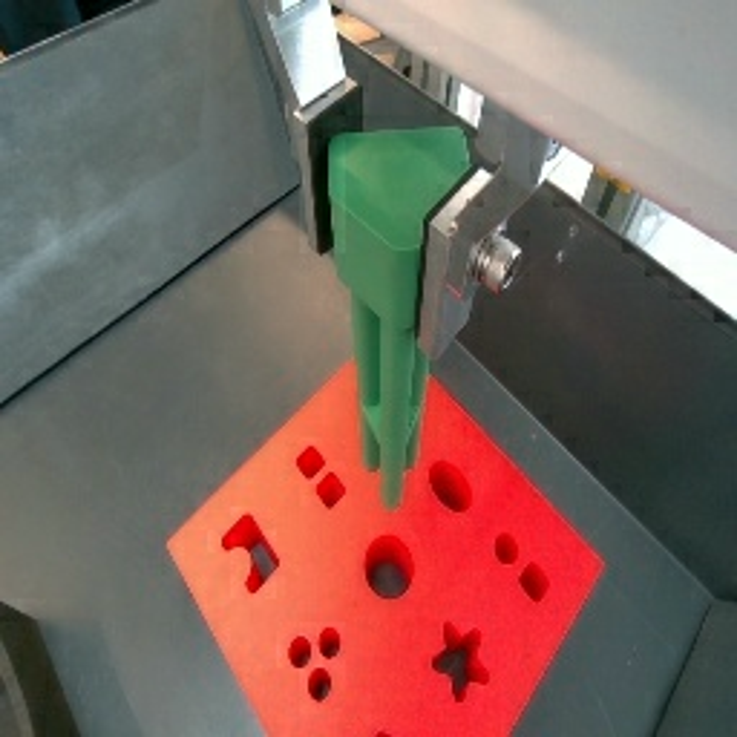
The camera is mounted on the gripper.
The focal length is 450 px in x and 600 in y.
[request] Where along the depth axis is pixel (571, 82), counting from the camera?
[a] 2.6 inches [b] 4.7 inches
[reply] a
[request] i need the depth for pixel (211, 64)
[a] 36.9 inches [b] 20.1 inches [c] 10.9 inches
[reply] b
[request] Is pixel (208, 76) in excess of 40 inches from the lens?
[a] Yes [b] No
[reply] b
[request] I want to know how far pixel (139, 577) is from the camera.
[a] 25.2 inches [b] 77.5 inches [c] 44.2 inches [d] 14.4 inches
[reply] d
[request] What distance separates pixel (516, 548) from pixel (211, 64)?
[a] 19.4 inches [b] 10.7 inches
[reply] a
